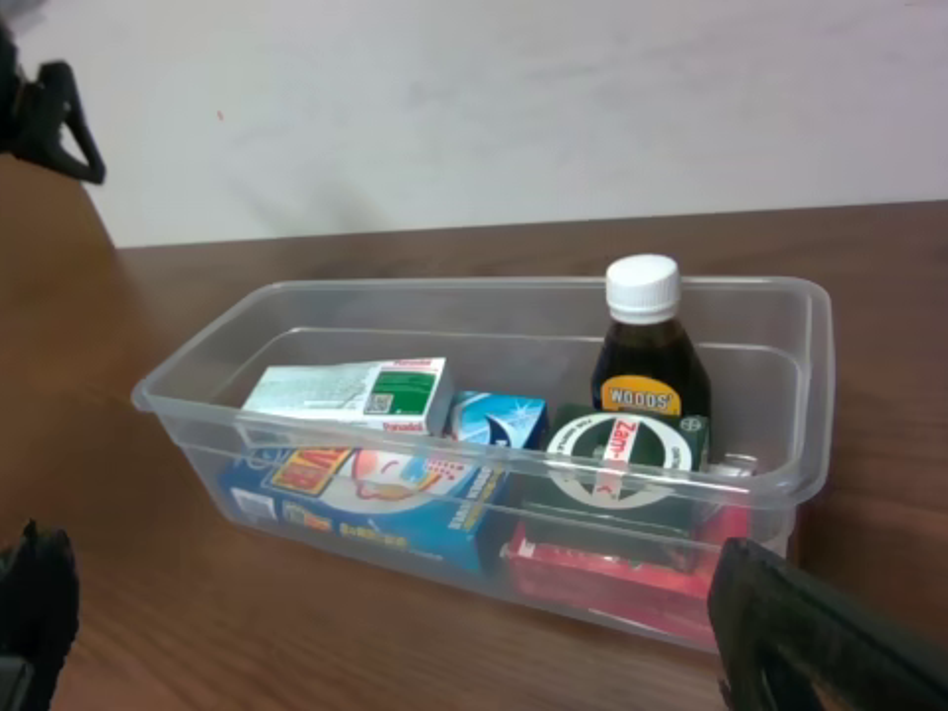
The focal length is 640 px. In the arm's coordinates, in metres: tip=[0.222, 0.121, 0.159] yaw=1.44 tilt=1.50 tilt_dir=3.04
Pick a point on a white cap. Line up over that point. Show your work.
White cap: pixel (642, 291)
Spot straight below the gripper: below the picture
Error right in the picture ≈ 0.090 m
Error up in the picture ≈ 0.185 m
Picture right, in the arm's axes = (cos(yaw), sin(yaw)) = (cos(1.44), sin(1.44)) = (0.130, 0.991)
Picture up, in the arm's axes = (-sin(yaw), cos(yaw)) = (-0.991, 0.130)
Move = error right * picture right + error up * picture up = 0.090 * (0.130, 0.991) + 0.185 * (-0.991, 0.130) = (-0.172, 0.113) m
New position = tip + move = (0.222, 0.121) + (-0.172, 0.113) = (0.050, 0.234) m
Length of the move = sqrt((-0.172)^2 + 0.113^2) = 0.206 m
Lined up to begin with (within 0.02 m)? 0.206 >= 0.02, so no
